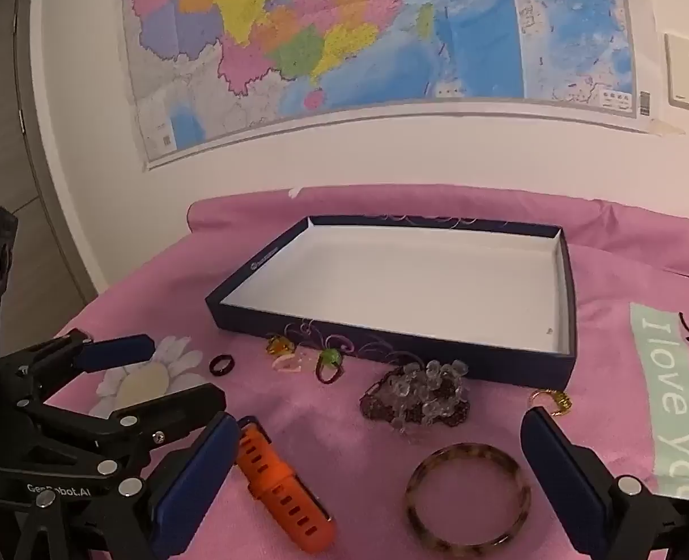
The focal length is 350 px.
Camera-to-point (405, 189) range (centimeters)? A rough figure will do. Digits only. 44
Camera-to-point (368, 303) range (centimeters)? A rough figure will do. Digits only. 30
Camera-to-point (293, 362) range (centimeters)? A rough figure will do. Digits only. 25
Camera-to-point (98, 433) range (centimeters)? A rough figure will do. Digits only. 9
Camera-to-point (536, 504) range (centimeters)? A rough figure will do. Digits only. 12
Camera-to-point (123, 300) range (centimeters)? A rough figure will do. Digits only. 42
